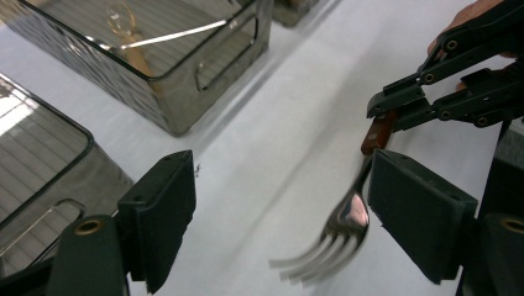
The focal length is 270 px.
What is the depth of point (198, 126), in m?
0.24
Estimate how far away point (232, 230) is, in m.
0.20
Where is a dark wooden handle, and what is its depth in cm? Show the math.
Location: (381, 128)
Edge pixels: (369, 127), (388, 136)
Size in pixels = sqrt((388 - 369)^2 + (136 - 127)^2) = 21 px
Real size: about 1.5 cm
Distance = focal length * real size / size in pixels = 270 * 1.5 / 21 = 19.3 cm
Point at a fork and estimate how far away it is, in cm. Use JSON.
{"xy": [316, 264], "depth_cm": 19.4}
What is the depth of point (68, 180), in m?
0.14
